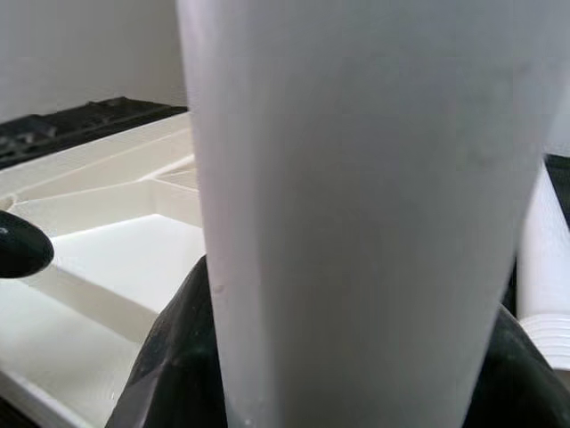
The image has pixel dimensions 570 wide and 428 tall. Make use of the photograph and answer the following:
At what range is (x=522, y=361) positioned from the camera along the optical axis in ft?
0.196

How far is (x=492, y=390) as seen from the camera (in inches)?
2.41

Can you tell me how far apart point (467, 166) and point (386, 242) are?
0.015m

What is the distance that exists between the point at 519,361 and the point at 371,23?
0.190ft

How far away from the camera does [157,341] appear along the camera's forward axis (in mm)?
60

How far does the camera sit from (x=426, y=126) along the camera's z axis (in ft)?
0.153

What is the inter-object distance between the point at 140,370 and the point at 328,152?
0.148 feet

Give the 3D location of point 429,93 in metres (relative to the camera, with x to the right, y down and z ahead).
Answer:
(0.018, -0.014, 0.045)

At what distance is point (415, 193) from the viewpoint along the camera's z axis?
0.163 feet

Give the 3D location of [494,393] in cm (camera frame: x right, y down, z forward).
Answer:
(3.5, 3.1, 6.1)

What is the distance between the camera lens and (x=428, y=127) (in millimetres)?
47

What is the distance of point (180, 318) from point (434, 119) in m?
0.051

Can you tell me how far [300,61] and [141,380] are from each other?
52 millimetres

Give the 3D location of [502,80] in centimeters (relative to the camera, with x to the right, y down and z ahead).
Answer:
(2.8, -1.7, 4.7)

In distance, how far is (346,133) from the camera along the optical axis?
0.154 ft

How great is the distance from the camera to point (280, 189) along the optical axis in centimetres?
5.1

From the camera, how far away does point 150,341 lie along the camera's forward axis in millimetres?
61

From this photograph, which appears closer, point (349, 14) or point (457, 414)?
point (349, 14)
